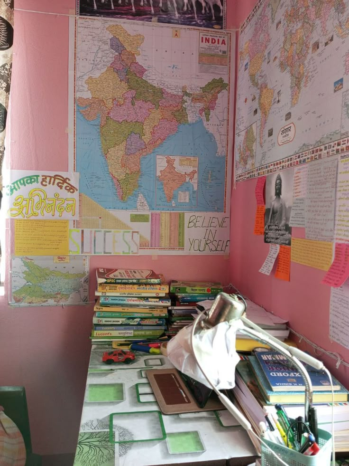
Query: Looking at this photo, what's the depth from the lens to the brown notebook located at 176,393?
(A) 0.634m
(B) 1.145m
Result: (B) 1.145m
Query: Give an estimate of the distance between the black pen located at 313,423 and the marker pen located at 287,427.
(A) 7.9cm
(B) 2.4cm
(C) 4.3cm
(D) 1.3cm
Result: (A) 7.9cm
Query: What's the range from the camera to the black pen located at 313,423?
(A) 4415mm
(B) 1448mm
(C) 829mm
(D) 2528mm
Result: (C) 829mm
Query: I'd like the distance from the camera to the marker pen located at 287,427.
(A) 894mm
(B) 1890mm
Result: (A) 894mm
